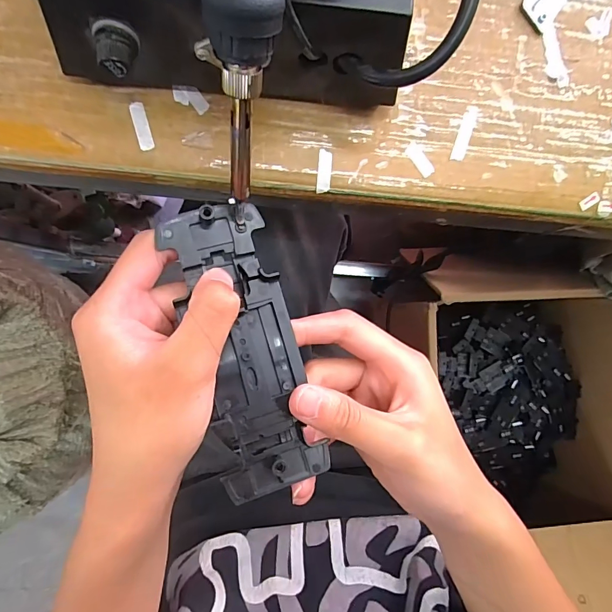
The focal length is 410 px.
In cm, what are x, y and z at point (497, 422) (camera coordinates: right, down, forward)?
(37.8, 23.0, 80.6)

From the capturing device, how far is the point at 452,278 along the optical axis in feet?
2.590

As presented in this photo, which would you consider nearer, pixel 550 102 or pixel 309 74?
pixel 309 74

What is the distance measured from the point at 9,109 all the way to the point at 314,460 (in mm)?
200

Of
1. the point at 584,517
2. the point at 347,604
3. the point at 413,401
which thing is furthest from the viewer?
the point at 584,517

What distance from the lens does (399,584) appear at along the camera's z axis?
29.3 centimetres

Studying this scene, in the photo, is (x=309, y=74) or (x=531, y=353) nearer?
(x=309, y=74)

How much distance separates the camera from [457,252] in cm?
76.6

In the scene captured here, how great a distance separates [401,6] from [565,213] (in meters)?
0.131

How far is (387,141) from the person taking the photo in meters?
0.190

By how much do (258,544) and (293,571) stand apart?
0.031 metres

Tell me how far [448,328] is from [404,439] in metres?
0.738

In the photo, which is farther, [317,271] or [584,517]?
[584,517]

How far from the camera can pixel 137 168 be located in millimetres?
181

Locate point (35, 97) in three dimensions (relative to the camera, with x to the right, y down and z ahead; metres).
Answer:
(-0.114, -0.088, 0.172)

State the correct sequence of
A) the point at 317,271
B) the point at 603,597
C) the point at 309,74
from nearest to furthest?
1. the point at 309,74
2. the point at 317,271
3. the point at 603,597

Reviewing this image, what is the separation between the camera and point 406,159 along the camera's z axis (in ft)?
0.628

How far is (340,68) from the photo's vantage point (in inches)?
6.28

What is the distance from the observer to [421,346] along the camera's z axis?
0.621 m

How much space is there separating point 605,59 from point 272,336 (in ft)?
0.686

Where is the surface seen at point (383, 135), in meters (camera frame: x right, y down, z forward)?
(0.036, -0.079, 0.190)

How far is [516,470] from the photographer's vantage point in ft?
3.054

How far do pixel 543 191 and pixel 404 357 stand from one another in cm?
10.6
